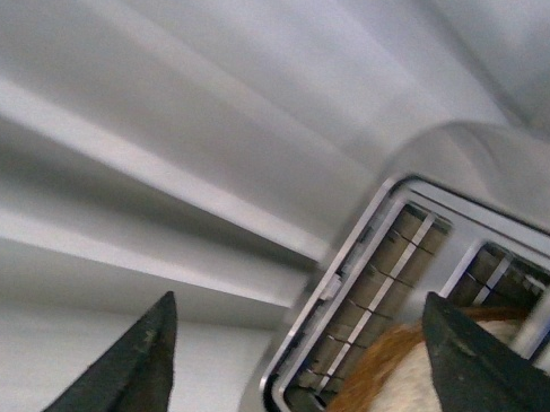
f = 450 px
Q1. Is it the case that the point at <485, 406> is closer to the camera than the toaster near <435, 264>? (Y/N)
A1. Y

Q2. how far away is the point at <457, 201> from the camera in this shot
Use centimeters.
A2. 23.5 centimeters

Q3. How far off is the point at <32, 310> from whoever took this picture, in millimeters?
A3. 273 millimeters

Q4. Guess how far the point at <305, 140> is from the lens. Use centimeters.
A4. 38.2 centimeters

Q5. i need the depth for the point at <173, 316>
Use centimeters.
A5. 9.8 centimeters

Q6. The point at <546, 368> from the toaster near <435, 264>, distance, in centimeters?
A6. 6.6 centimeters

